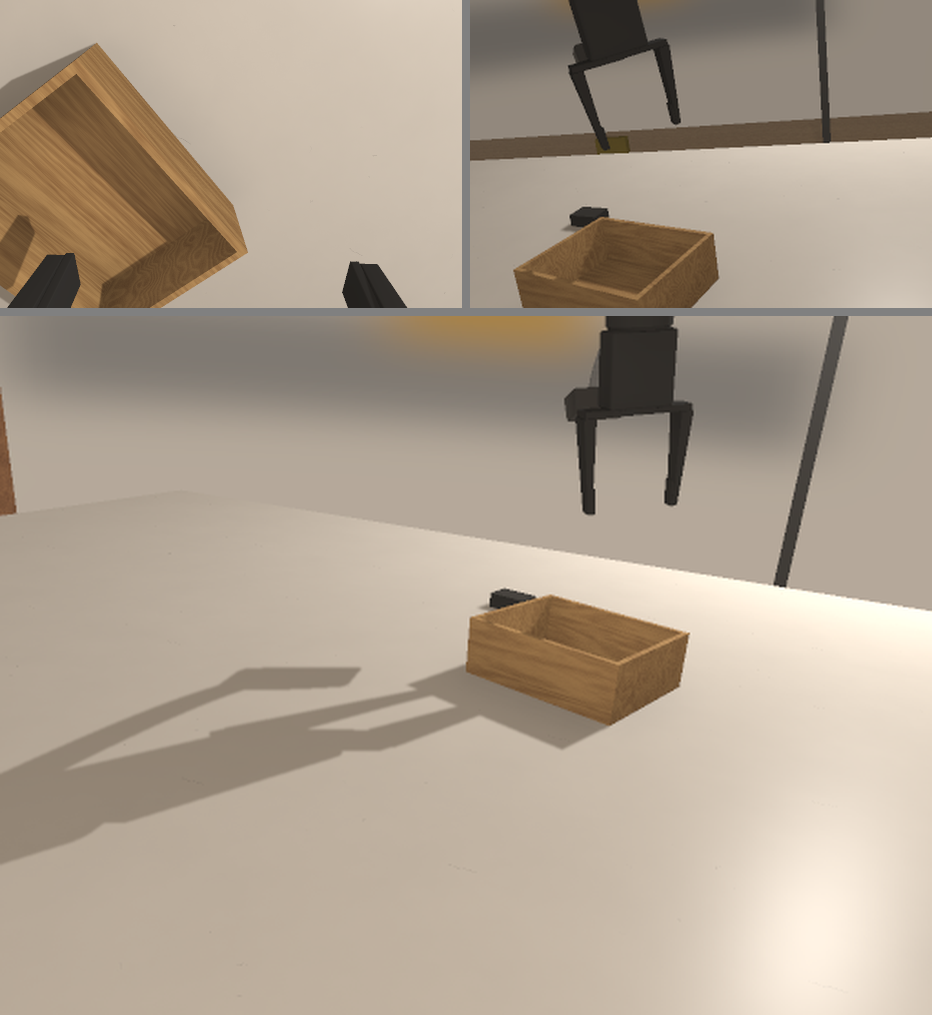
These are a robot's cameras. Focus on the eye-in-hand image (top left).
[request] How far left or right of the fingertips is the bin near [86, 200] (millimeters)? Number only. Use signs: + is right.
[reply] -88
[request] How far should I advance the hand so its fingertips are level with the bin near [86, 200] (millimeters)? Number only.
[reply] 125
